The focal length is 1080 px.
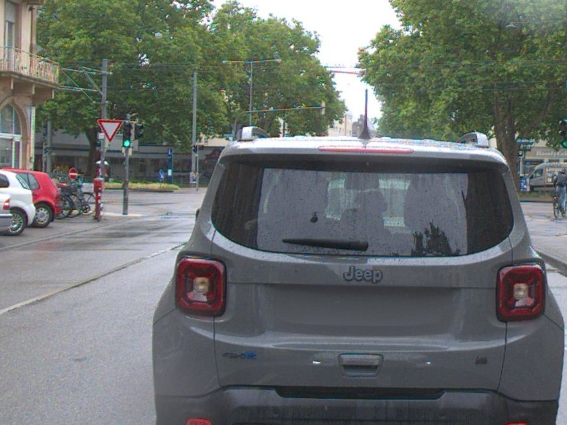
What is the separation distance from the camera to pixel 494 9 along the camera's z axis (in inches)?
2759

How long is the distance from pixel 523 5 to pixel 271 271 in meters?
66.9

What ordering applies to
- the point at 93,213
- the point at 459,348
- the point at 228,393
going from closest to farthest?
the point at 459,348, the point at 228,393, the point at 93,213

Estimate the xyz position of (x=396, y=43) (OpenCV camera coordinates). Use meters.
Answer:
(7.93, -11.40, 75.98)

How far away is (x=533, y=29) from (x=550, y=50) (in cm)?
583

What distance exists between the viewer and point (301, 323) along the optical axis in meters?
4.18

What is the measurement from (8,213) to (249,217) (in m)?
20.1

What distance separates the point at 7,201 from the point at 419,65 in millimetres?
50009

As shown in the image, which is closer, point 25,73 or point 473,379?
point 473,379

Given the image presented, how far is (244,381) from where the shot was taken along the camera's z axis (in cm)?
434

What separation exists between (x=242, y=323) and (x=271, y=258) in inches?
10.7

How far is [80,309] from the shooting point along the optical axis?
1294 centimetres

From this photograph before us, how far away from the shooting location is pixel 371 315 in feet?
14.3

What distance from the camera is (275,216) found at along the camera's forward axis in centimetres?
439

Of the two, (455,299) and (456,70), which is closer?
(455,299)

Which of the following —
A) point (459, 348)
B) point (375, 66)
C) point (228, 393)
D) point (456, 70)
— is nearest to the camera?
point (459, 348)

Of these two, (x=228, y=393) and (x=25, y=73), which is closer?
(x=228, y=393)

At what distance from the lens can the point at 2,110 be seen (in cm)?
4299

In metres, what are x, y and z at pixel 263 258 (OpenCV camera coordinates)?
(-0.08, 0.18, 4.37)

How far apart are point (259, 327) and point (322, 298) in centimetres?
27

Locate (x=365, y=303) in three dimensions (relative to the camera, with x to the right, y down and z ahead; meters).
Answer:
(0.33, 0.35, 4.36)

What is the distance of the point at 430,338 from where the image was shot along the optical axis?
169 inches

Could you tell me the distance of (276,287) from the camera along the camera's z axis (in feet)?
14.3
